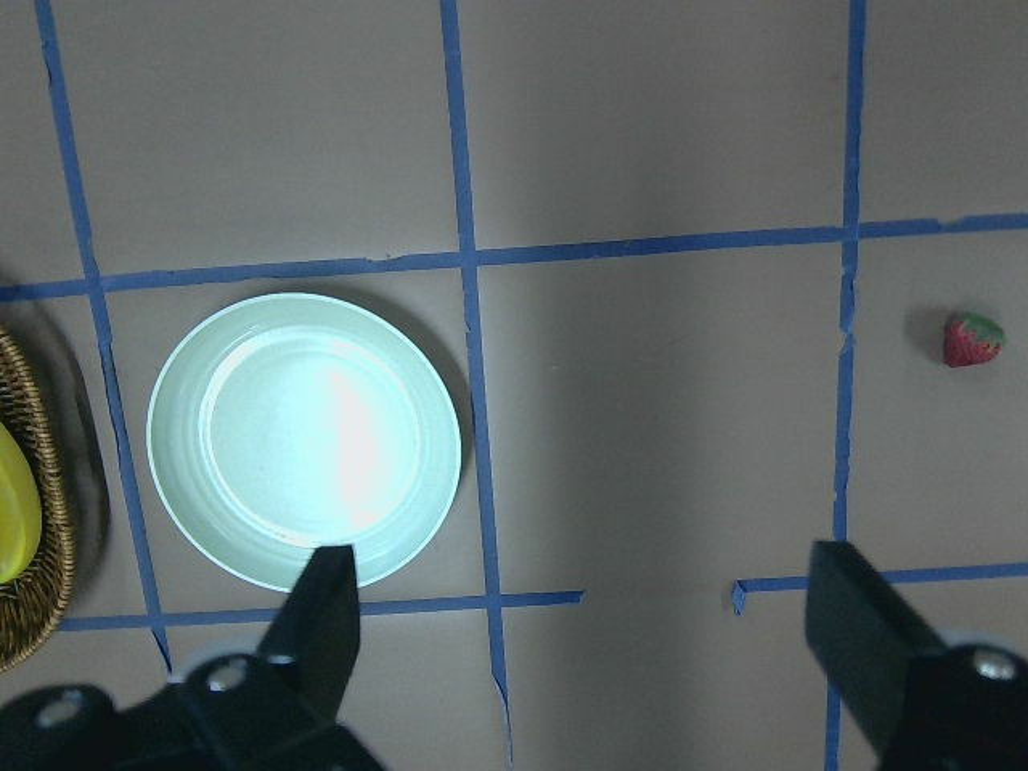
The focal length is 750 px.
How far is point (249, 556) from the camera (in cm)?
49.8
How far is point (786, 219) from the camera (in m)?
0.46
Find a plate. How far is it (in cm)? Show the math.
Position in the image: (301, 421)
Edges: (149, 450), (458, 431)
Size in pixels = √((458 - 149)² + (450 - 431)²) = 310 px
True size ≈ 19.6 cm
Distance from the camera = focal length · true size / size in pixels = 750 · 19.6 / 310 = 47.4 cm
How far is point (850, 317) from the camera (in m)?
0.48
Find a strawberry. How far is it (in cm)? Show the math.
Position in the image: (975, 338)
Edges: (974, 314), (974, 363)
Size in pixels = 363 - 314 = 49 px
True size ≈ 3.1 cm
Distance from the camera = focal length · true size / size in pixels = 750 · 3.1 / 49 = 47.4 cm
